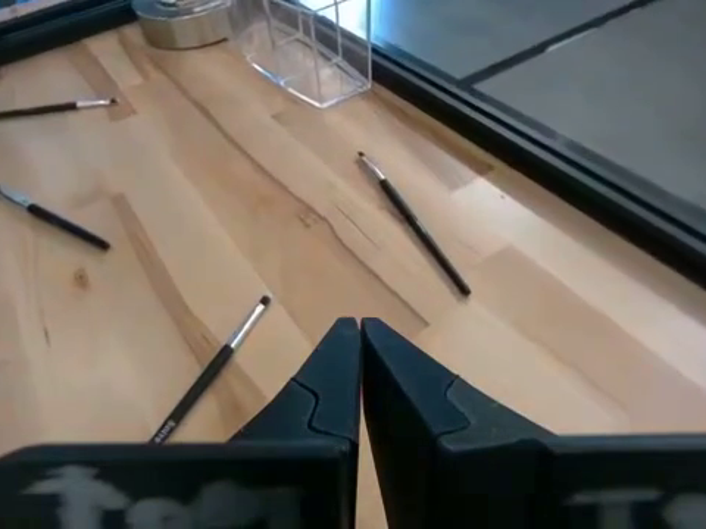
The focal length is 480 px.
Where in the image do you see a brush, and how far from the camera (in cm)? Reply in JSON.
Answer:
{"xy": [206, 378], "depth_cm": 23.7}

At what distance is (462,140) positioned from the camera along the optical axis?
0.354m

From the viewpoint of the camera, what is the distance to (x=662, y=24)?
215.5 cm

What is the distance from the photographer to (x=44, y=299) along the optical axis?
0.905 ft

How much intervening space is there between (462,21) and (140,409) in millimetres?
2482

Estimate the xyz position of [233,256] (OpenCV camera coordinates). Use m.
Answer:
(-0.074, -0.005, 0.291)

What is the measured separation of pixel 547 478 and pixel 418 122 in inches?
14.05

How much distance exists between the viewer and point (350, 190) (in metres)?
0.325

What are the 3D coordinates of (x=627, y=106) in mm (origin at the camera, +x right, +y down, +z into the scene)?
(985, -570, 1774)

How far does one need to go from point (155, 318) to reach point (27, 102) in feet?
1.052

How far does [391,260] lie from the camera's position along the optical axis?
28.3 centimetres

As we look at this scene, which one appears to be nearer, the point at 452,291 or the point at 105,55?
the point at 452,291

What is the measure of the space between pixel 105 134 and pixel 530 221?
33.8cm

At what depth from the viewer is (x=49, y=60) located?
0.486m

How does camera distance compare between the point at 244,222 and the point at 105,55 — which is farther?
the point at 105,55

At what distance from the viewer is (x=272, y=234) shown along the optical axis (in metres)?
0.302

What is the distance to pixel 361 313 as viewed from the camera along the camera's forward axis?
26.0 centimetres

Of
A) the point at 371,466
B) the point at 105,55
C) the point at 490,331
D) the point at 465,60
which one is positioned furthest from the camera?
the point at 465,60
